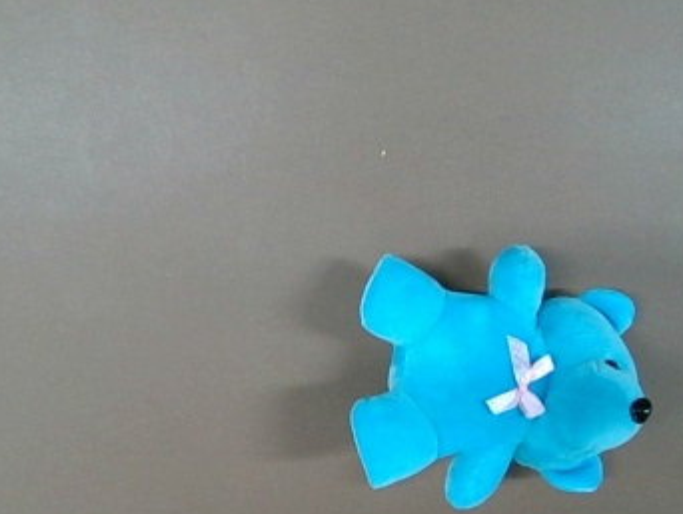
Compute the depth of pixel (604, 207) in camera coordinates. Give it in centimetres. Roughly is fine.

around 54 cm

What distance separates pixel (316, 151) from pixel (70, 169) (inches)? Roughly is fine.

around 7 in

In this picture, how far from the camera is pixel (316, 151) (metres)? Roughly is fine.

around 0.53 m

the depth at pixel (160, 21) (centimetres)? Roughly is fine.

around 52 cm

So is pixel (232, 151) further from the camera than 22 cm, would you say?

yes

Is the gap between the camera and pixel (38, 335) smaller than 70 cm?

yes

